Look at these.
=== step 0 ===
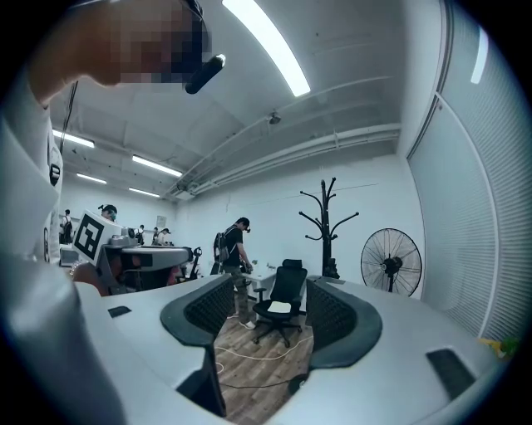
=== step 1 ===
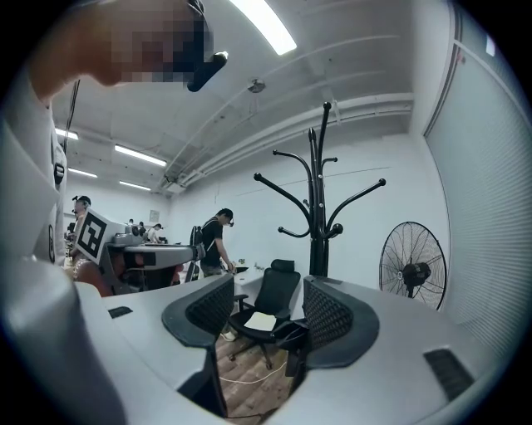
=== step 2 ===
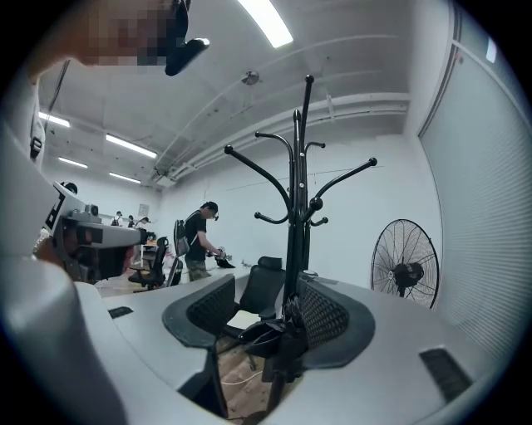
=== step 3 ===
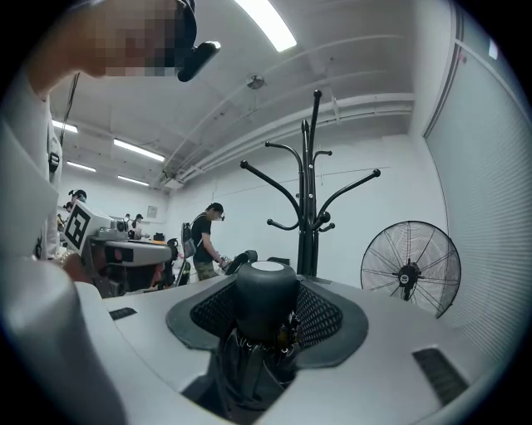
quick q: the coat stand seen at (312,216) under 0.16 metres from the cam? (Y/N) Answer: N
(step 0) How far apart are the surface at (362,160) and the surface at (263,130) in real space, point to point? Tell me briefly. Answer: ~1.9 metres
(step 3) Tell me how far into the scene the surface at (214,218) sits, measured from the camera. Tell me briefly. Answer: Roughly 1.5 metres from the viewpoint.
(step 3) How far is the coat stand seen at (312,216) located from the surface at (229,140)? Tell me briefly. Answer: About 2.9 metres.
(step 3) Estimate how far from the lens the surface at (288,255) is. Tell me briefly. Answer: It's about 1.6 metres away.
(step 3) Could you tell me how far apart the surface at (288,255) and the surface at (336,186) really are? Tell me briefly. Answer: Just about 1.1 metres.
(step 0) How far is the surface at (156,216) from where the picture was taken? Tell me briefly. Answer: It's about 4.7 metres away.
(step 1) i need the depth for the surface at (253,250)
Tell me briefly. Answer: The depth is 2.0 metres.
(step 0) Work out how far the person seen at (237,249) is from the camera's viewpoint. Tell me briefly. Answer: Looks like 1.8 metres.
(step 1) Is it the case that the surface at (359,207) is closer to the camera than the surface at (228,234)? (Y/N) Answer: Y
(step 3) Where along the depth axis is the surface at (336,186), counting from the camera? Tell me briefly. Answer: 1.4 metres from the camera.
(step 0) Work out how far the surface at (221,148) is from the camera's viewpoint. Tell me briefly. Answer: About 2.9 metres from the camera.
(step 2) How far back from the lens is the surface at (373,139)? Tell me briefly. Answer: 1.2 metres.
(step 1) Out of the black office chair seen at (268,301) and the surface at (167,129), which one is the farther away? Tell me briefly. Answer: the surface at (167,129)
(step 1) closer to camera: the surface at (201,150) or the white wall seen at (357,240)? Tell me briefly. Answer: the white wall seen at (357,240)
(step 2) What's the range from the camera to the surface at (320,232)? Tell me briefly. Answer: 1.4 metres from the camera.
